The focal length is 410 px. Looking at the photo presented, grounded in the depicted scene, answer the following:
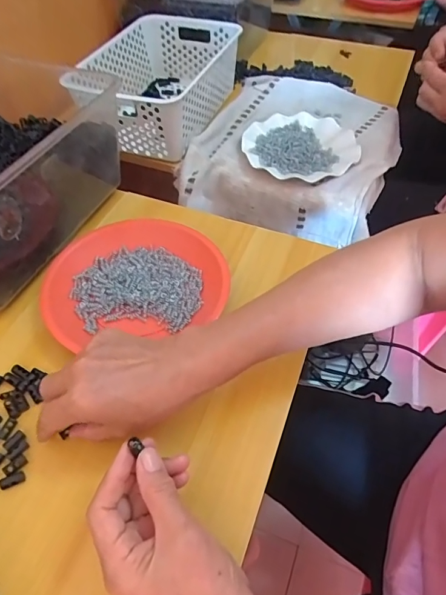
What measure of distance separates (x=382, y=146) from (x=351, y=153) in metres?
0.084

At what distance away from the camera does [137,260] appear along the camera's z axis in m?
0.481

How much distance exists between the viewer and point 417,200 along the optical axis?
0.701 meters

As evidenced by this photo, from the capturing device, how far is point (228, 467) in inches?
14.69

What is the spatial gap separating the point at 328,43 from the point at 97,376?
1.036 m

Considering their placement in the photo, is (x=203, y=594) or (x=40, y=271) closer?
(x=203, y=594)

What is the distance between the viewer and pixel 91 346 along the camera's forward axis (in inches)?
12.71

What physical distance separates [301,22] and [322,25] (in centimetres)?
6.8

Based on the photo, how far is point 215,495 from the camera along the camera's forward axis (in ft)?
1.188

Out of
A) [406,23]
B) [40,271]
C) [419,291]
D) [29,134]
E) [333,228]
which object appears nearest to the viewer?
[419,291]

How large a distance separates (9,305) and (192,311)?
0.197 m

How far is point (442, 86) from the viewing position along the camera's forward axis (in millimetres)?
609

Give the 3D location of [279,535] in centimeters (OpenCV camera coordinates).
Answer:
(10.7, 45.6, 78.0)

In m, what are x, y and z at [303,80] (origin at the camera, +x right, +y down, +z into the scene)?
(0.154, -0.414, 0.779)

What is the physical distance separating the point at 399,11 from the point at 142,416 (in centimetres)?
119.5

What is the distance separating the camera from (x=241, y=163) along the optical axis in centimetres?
64.5

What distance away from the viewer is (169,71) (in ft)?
2.775

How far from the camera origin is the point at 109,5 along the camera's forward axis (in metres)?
0.830

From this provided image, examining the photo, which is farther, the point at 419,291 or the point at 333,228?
the point at 333,228

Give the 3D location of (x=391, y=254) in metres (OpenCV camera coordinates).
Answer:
(0.137, -0.035, 0.331)

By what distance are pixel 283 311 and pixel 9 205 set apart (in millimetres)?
277

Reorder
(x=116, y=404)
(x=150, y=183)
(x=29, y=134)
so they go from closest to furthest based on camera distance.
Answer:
1. (x=116, y=404)
2. (x=29, y=134)
3. (x=150, y=183)

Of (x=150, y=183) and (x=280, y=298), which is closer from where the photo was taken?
(x=280, y=298)
